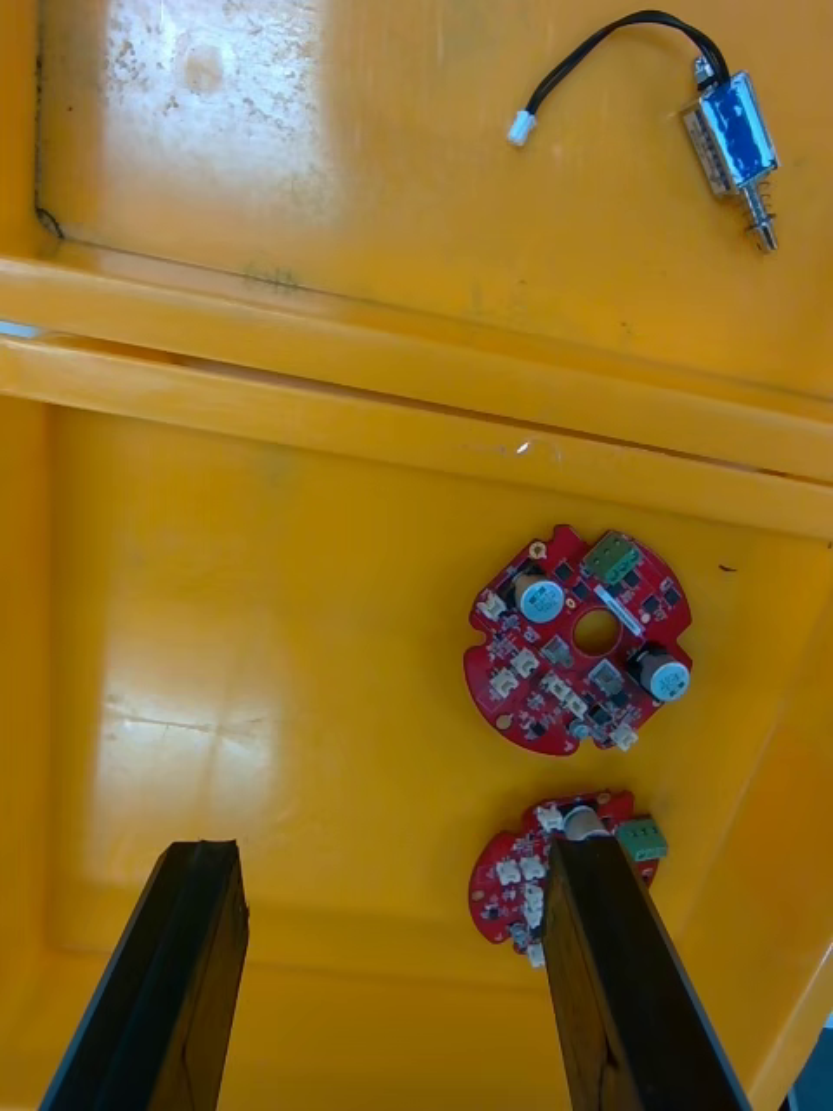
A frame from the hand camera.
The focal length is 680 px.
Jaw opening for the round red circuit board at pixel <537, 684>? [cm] 8.9 cm
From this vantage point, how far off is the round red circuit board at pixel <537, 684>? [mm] 261 mm
